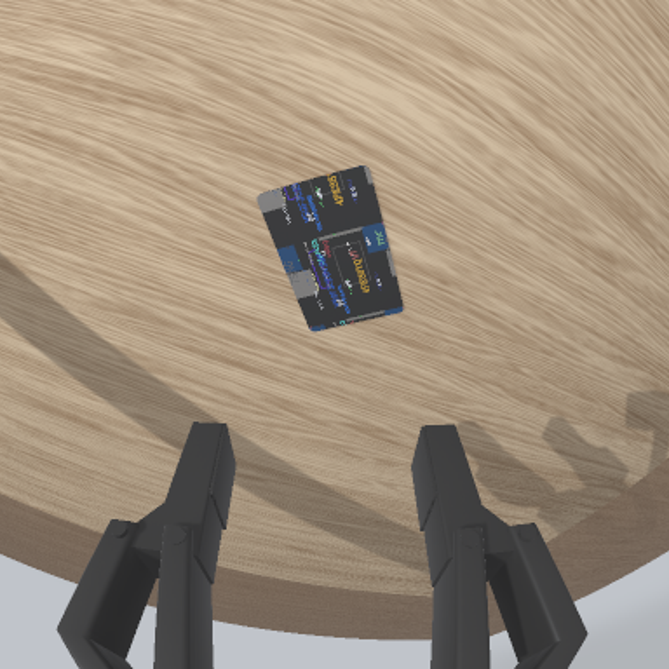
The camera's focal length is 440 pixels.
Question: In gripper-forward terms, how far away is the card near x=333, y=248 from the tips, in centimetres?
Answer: 11.4 cm

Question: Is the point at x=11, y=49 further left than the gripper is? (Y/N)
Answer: Y

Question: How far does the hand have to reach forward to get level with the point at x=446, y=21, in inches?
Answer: 4.3 in

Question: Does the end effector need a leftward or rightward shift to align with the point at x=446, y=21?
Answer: right

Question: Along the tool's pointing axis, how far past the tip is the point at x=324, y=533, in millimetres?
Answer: 129 mm

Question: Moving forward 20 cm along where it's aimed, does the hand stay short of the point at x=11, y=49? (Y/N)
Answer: N

